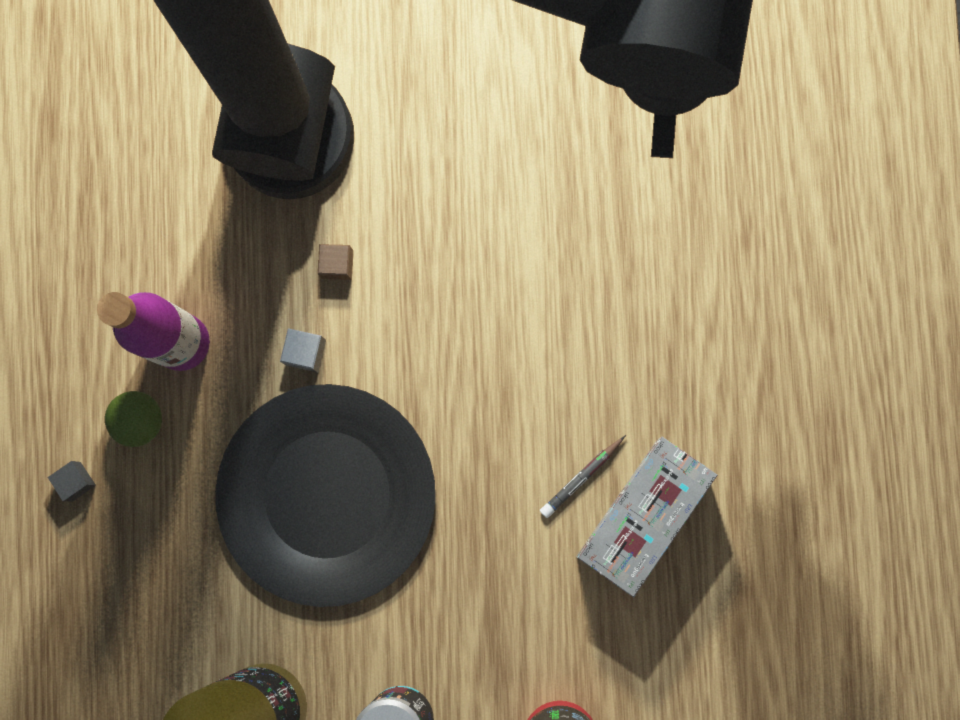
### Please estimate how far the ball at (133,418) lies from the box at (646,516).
0.51 m

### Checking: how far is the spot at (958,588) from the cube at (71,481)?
0.89 m

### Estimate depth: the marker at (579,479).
1.44 m

